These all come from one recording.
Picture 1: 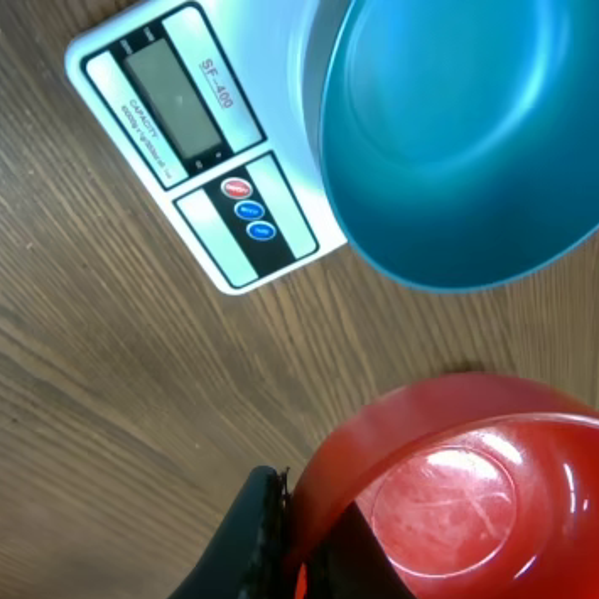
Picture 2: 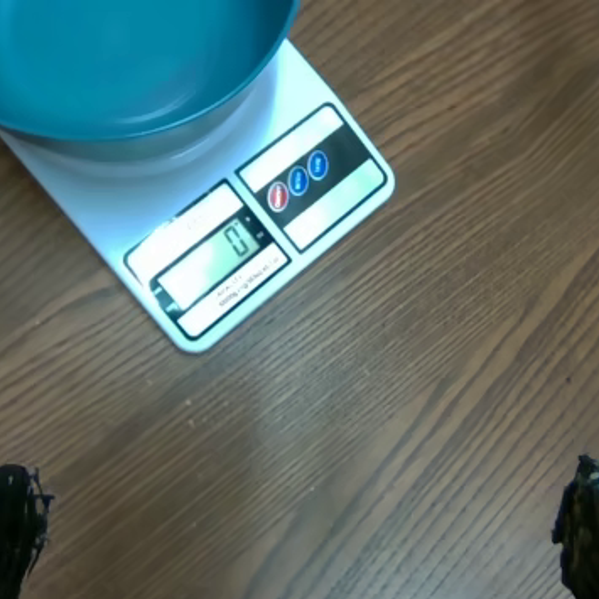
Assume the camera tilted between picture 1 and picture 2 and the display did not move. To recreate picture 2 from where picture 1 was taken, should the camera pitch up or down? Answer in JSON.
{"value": "up"}
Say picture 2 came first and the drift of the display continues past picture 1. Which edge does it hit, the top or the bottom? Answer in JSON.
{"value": "the top"}
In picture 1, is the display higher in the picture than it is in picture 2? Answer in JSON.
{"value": "yes"}
